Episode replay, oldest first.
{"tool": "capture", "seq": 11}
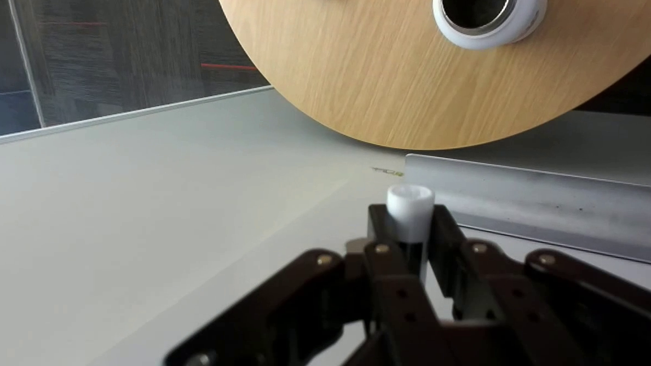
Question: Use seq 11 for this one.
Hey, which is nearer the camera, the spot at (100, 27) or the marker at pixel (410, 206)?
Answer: the marker at pixel (410, 206)

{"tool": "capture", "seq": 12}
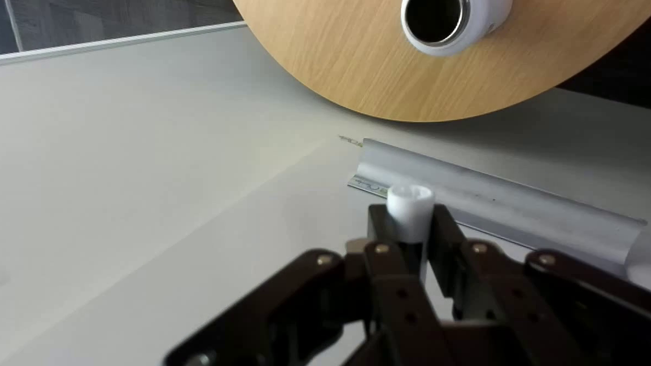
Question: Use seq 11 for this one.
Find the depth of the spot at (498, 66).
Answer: 56 cm

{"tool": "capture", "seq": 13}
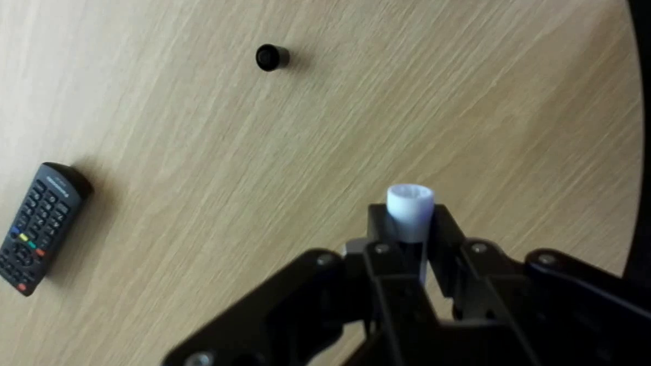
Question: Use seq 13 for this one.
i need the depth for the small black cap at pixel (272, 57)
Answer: 27 cm

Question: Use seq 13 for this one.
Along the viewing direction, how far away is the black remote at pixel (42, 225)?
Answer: 39 cm

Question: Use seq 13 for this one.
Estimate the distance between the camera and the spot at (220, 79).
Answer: 32 cm

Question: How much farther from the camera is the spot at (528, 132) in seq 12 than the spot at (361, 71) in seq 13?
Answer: 50 cm

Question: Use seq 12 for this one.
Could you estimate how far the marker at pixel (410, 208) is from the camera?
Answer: 15 cm

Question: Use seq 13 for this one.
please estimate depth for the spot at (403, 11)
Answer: 27 cm

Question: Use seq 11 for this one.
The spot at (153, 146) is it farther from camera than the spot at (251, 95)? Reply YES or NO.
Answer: NO

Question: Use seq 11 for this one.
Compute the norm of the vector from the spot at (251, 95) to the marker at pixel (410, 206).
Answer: 122 cm

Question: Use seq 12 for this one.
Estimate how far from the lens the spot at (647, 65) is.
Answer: 105 cm

